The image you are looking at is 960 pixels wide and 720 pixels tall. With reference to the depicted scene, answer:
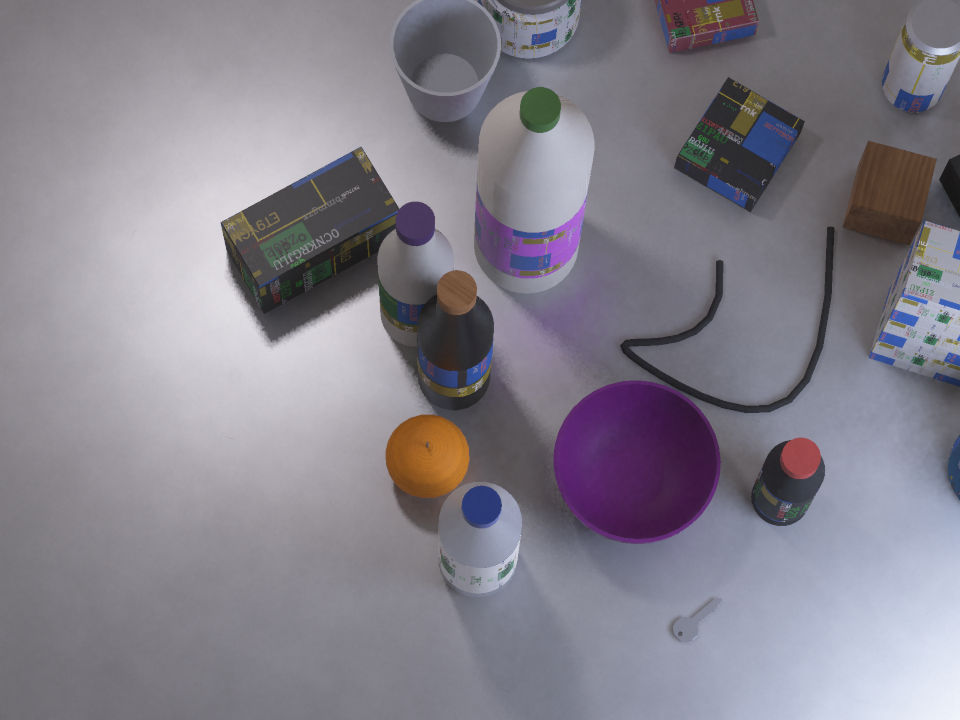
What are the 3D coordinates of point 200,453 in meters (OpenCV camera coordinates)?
(-0.228, 0.076, 2.303)

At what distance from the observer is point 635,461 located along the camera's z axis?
90.70 inches

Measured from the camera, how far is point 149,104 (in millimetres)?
2389

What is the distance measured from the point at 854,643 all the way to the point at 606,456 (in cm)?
25.1

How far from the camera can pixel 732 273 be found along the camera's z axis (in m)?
2.36

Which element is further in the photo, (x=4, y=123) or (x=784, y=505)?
(x=4, y=123)

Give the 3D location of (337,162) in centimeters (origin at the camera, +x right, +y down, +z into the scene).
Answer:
(-11.6, -16.1, 230.0)

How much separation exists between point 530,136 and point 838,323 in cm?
39.5

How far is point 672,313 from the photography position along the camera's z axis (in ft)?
7.69

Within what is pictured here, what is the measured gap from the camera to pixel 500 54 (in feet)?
7.90

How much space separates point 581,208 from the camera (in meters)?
2.21

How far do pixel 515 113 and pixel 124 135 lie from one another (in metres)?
0.44

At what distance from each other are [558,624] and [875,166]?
459 mm

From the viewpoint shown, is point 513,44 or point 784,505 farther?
point 513,44

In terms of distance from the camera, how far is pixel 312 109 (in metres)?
2.39

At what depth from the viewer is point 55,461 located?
2.30 metres
